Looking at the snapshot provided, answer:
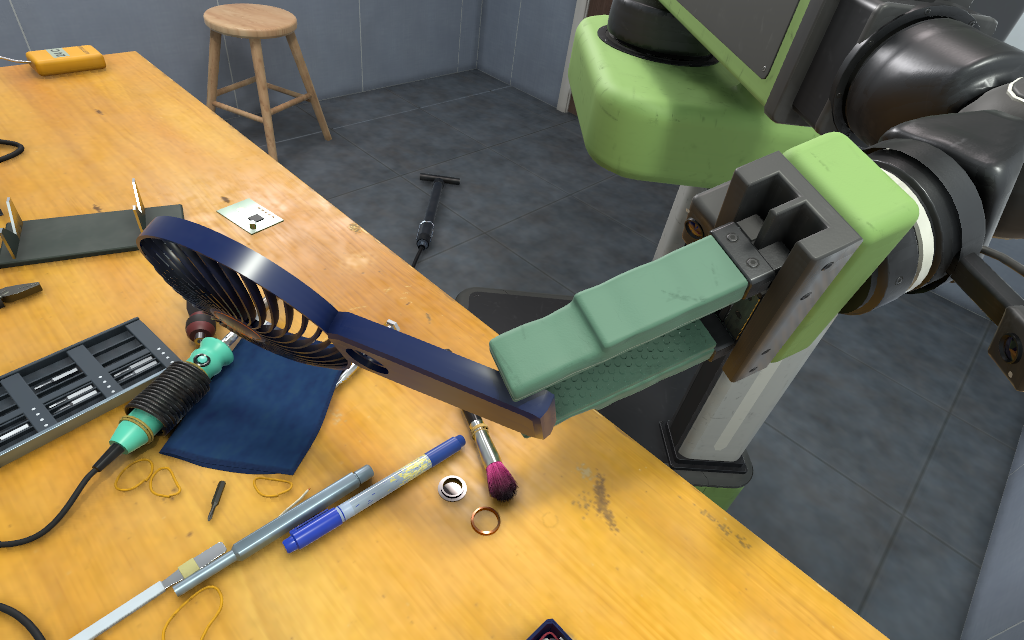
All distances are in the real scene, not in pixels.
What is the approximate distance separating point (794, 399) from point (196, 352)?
151.5 cm

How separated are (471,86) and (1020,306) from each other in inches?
118.16

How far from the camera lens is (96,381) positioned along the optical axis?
1.383 ft

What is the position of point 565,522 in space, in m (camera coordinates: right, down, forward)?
(0.037, 0.141, 0.398)

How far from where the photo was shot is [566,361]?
20.7 cm

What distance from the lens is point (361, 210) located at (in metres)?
1.949

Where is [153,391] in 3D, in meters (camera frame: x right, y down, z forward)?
(-0.249, 0.050, 0.395)

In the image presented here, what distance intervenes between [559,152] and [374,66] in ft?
3.218

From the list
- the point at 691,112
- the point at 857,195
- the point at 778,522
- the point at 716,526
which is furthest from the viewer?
the point at 778,522

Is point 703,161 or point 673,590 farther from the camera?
point 703,161

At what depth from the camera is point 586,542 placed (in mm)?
389

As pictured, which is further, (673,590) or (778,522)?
(778,522)

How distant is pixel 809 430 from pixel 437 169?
1.573 metres

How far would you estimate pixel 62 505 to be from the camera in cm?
36.0

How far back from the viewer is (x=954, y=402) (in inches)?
63.97

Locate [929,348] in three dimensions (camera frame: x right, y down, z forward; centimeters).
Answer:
(131.9, 9.0, 179.8)

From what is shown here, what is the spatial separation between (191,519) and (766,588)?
0.380 meters

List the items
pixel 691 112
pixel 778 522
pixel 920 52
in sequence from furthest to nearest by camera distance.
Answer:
pixel 778 522
pixel 691 112
pixel 920 52

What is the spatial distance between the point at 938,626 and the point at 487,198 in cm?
172.7

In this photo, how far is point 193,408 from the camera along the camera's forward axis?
1.387 feet

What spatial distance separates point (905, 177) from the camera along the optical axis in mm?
232

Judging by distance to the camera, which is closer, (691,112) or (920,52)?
(920,52)

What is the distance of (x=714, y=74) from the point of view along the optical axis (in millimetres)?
671
